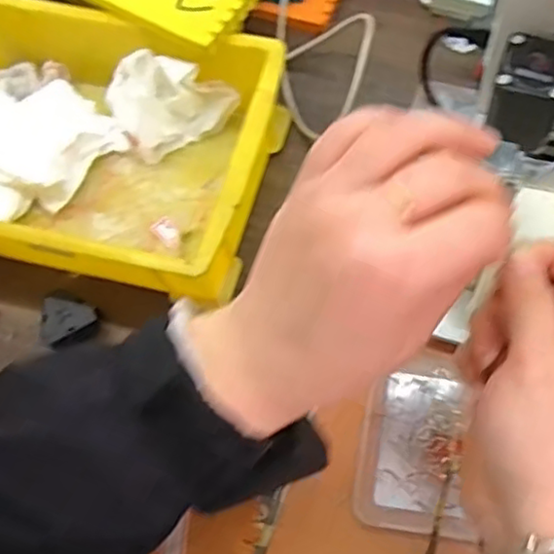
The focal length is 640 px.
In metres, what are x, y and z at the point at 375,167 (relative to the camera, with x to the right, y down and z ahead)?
(0.038, -0.040, 0.242)

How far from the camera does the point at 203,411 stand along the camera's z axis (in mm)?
256

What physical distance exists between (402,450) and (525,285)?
0.17m

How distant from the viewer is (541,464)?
22.4 centimetres

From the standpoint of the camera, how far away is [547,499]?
224 mm

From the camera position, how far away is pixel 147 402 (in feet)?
0.82

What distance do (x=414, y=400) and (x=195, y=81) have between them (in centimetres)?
27.2

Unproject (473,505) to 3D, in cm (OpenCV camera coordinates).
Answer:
(8.4, 9.8, 25.8)

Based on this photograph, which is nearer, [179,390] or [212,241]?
[179,390]

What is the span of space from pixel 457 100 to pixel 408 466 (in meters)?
0.28

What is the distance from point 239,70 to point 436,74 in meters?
0.15

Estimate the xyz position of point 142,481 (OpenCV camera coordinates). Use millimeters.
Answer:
(-50, 80, 251)

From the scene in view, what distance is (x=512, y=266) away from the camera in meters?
0.26

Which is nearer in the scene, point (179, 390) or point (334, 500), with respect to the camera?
point (179, 390)

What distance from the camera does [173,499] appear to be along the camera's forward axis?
0.861 ft

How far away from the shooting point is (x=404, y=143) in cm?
24.3

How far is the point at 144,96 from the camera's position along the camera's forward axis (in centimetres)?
48.1

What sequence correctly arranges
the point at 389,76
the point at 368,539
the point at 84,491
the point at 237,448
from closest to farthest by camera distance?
the point at 84,491 → the point at 237,448 → the point at 368,539 → the point at 389,76

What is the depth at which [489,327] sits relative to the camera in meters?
0.27

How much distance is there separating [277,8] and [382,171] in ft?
1.07

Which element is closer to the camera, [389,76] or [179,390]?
[179,390]

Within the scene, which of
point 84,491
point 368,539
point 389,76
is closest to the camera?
point 84,491

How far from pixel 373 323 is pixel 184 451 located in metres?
0.09
